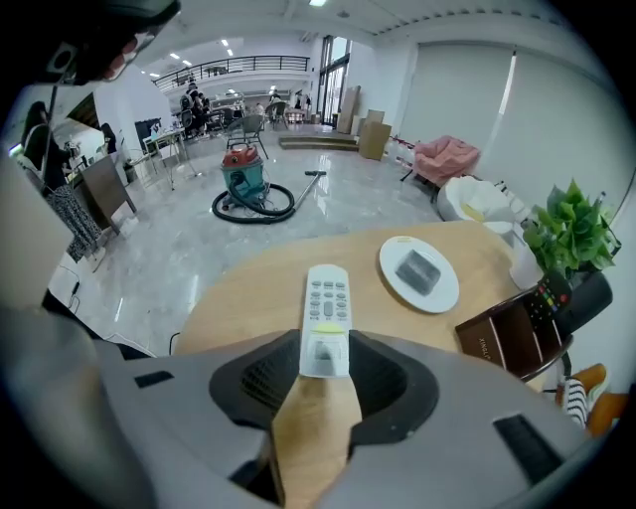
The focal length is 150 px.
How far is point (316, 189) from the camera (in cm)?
140.4
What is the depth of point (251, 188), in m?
1.030
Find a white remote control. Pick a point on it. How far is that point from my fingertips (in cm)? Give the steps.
Where the fingertips would meet: at (310, 325), depth: about 10.7 cm
White remote control: at (328, 297), depth: about 16.9 cm
Ahead = object depth - fingertip depth = 16.9 - 10.7 = 6.2 cm
Right of the fingertips: about 1.7 cm
Down from the fingertips: about -0.4 cm
Straight-line distance = sqrt(ahead^2 + right^2 + down^2) = sqrt(6.2^2 + 1.7^2 + (-0.4)^2) = 6.4 cm
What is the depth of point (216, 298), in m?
0.172
